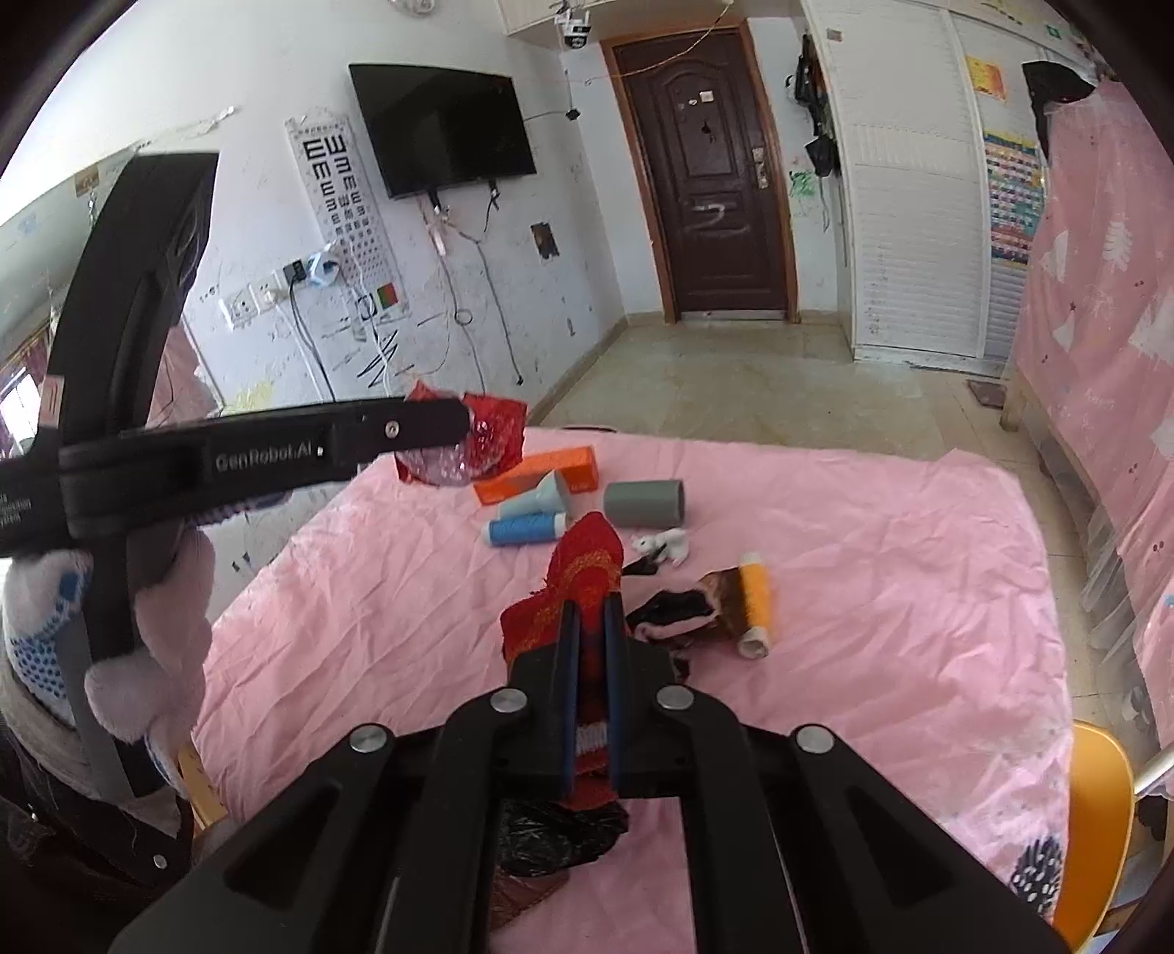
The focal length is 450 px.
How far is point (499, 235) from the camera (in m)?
1.655
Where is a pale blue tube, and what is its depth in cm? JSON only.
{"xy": [540, 503], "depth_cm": 29.2}
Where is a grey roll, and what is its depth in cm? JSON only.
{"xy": [646, 503], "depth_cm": 26.8}
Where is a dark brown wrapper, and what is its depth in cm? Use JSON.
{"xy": [731, 598], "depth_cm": 20.3}
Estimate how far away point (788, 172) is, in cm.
190.9
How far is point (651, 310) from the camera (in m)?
2.872
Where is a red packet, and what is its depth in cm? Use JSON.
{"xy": [494, 436], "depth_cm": 18.3}
